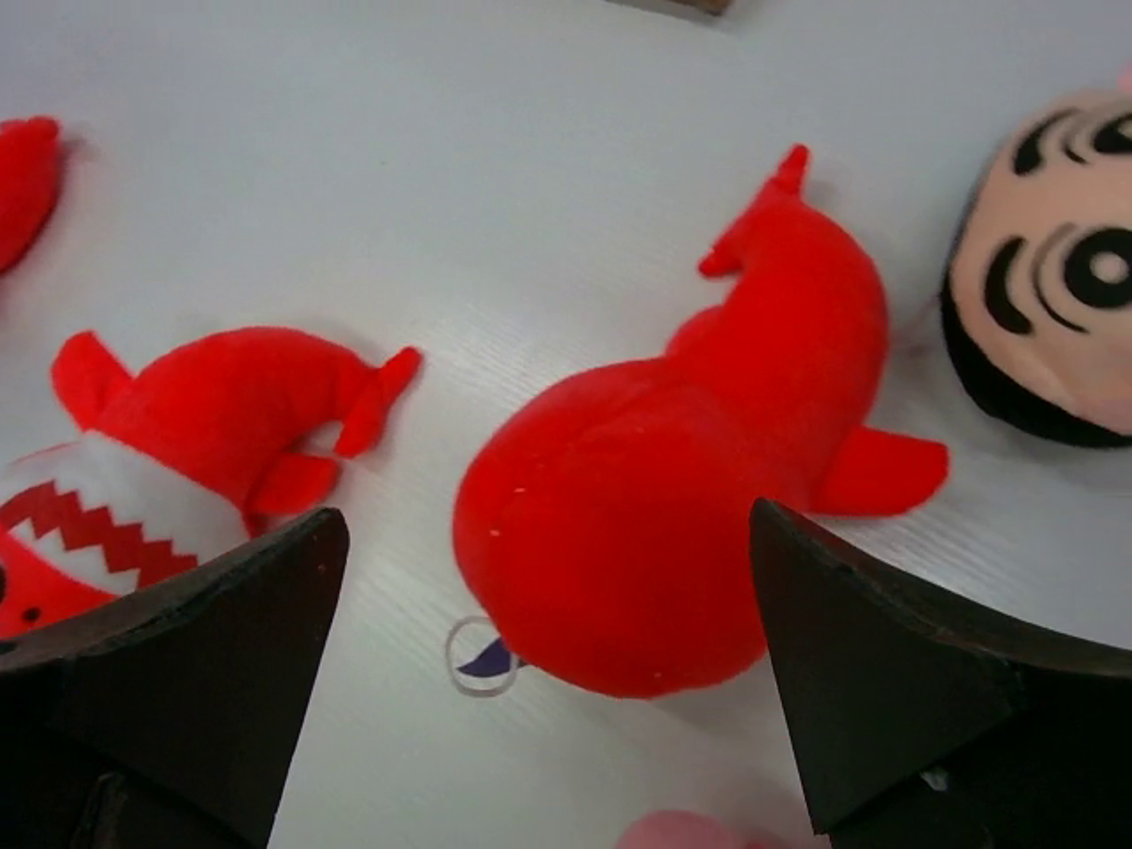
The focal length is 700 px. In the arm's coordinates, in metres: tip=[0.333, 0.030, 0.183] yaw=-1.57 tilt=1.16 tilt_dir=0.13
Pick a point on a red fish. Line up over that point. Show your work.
Red fish: at (604, 504)
Where the gripper would land: (611, 546)
Offset right in the image ≈ -0.002 m
Offset up in the image ≈ 0.011 m
Image right, in the arm's axes = (cos(yaw), sin(yaw)) = (cos(-1.57), sin(-1.57)) = (0.001, -1.000)
Image up, in the arm's axes = (-sin(yaw), cos(yaw)) = (1.000, 0.001)
Move = offset right * image right + offset up * image up = -0.002 * (0.001, -1.000) + 0.011 * (1.000, 0.001) = (0.011, 0.002) m
Target = tip + move = (0.333, 0.030) + (0.011, 0.002) = (0.344, 0.032) m
Distance to move = sqrt(0.011^2 + 0.002^2) = 0.011 m
Already lined up (within 0.02 m)? 0.011 < 0.02, so yes
